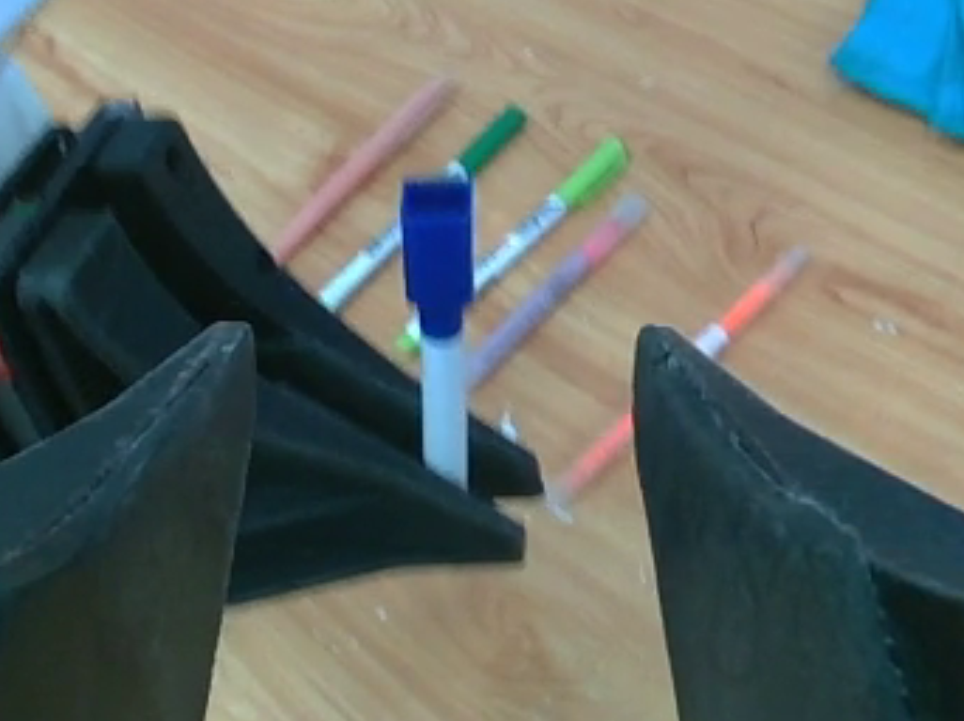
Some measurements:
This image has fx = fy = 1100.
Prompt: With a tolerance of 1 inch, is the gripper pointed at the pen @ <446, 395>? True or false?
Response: false

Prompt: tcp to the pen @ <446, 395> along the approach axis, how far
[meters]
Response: Around 0.034 meters forward.

